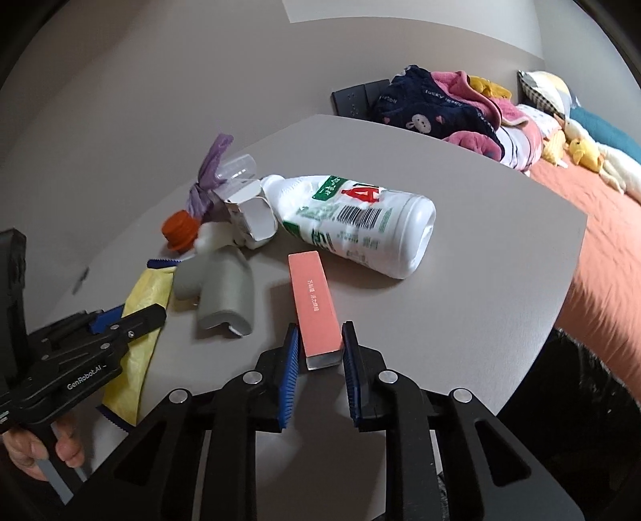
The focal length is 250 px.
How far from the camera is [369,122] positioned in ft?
1.102

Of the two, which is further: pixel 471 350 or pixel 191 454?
pixel 471 350

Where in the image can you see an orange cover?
(601, 209)

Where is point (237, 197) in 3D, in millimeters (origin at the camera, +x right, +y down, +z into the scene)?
(-52, -45, 141)

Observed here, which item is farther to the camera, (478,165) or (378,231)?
(478,165)

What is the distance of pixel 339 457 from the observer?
93 mm

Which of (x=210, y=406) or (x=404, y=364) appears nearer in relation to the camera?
(x=210, y=406)

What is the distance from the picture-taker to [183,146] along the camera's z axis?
13.38 inches

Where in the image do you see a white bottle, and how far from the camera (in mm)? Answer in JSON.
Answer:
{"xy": [361, 225], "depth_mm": 136}

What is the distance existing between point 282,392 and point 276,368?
0.013 meters

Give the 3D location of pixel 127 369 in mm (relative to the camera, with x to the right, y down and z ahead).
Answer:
(-140, 71, 125)

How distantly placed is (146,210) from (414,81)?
0.592 meters

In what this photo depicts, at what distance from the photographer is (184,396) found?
64mm

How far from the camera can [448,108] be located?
1.119 ft

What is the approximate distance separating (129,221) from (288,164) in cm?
32.4

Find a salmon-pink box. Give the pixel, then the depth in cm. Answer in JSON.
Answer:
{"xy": [315, 305], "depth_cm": 12.3}

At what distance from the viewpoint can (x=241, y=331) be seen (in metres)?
0.144

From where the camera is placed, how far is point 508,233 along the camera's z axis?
0.477 feet

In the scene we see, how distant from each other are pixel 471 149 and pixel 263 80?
0.371 meters

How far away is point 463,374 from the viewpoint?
102 millimetres
